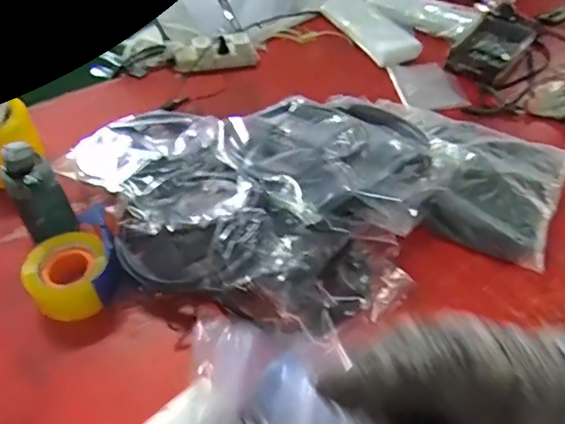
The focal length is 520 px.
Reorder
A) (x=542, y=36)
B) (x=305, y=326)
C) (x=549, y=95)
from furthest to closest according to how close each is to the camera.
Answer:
(x=542, y=36)
(x=549, y=95)
(x=305, y=326)

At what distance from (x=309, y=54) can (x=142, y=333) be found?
0.752m

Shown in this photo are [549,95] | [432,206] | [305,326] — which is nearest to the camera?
[305,326]

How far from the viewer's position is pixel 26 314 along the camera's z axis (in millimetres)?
736

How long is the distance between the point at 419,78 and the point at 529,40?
266mm

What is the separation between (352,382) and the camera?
195 mm

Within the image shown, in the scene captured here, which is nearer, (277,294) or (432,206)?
(277,294)

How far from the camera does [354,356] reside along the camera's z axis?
68.5cm

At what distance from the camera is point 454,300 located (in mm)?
761

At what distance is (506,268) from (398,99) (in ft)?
1.486

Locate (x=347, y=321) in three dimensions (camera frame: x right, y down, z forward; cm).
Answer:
(8.9, 15.1, 70.9)

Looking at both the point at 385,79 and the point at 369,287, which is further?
the point at 385,79

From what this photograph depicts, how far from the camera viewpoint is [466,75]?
1.081 m

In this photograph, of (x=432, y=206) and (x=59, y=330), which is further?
(x=432, y=206)

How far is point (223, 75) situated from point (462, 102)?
50.3cm

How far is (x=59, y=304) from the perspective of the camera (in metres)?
0.714

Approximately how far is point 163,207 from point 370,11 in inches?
29.79

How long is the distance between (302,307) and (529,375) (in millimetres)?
517

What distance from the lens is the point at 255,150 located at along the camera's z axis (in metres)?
0.805

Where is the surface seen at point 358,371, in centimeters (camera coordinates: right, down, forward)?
(2.9, 6.1, 19.7)

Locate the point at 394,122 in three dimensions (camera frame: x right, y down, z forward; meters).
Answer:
(0.193, -0.154, 0.891)

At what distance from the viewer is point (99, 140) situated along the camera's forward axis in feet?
3.087

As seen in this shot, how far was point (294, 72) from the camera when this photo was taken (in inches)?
45.87
